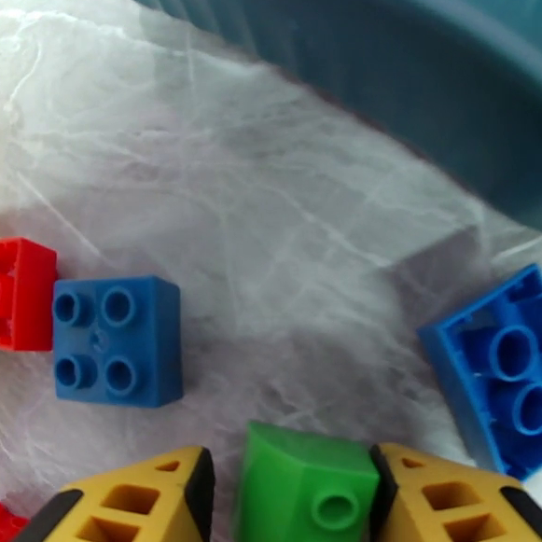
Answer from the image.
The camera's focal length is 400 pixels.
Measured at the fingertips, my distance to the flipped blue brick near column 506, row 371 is 0.055m.
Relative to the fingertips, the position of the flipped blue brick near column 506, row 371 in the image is higher.
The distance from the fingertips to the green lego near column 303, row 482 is 0.021m.
